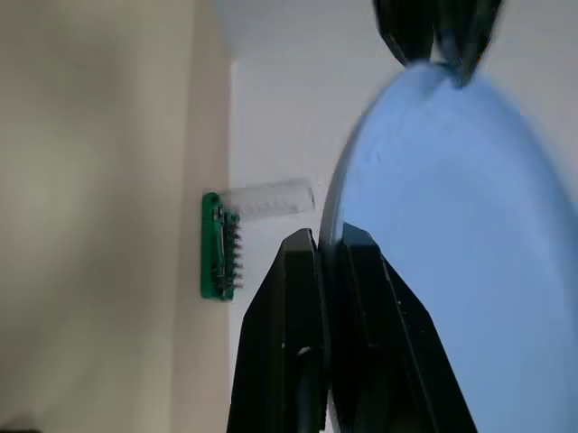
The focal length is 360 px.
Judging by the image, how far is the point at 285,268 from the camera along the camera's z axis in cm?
7.3

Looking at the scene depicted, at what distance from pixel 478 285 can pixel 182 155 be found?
40.6 centimetres

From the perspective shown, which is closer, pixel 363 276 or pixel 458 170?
pixel 363 276

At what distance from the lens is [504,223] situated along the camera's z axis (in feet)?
0.570

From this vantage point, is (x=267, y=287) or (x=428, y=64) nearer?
(x=267, y=287)

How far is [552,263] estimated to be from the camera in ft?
0.593

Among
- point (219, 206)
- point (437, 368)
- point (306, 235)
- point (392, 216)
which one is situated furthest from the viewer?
point (219, 206)

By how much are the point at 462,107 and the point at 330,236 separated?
11.5 centimetres

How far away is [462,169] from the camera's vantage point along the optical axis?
0.160 meters

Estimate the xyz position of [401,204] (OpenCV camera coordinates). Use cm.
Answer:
(4.3, -0.4, 13.3)

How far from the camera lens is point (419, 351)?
0.060 metres

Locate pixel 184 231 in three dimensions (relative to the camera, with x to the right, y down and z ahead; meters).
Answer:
(-0.130, 0.020, 0.455)

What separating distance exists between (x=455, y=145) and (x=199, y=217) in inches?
16.11

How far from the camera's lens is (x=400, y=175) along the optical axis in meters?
0.134

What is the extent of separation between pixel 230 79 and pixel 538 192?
0.656m

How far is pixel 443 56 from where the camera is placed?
0.427 ft

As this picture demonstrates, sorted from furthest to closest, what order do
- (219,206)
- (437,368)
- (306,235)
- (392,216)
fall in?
(219,206) → (392,216) → (306,235) → (437,368)

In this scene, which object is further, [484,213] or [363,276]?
[484,213]

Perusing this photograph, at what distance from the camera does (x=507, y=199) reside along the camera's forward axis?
177 mm

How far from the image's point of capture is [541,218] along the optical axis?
0.605ft

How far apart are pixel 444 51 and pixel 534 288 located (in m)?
0.123

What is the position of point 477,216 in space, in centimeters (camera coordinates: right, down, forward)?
(8.8, 0.0, 16.3)
